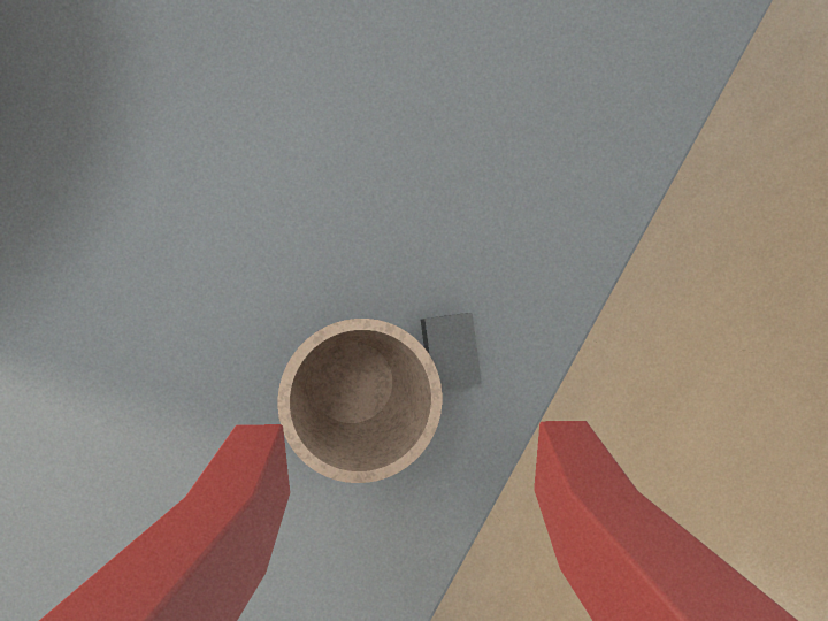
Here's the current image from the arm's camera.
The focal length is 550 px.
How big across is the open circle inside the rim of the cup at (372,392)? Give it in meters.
Roughly 0.043 metres

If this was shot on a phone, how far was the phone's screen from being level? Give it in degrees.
Roughly 10°

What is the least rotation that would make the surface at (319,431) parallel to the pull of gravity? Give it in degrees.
Roughly 7°

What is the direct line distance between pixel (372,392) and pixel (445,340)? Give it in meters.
Roughly 0.036 metres

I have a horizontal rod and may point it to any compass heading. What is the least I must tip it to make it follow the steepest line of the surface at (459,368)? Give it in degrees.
Roughly 0°

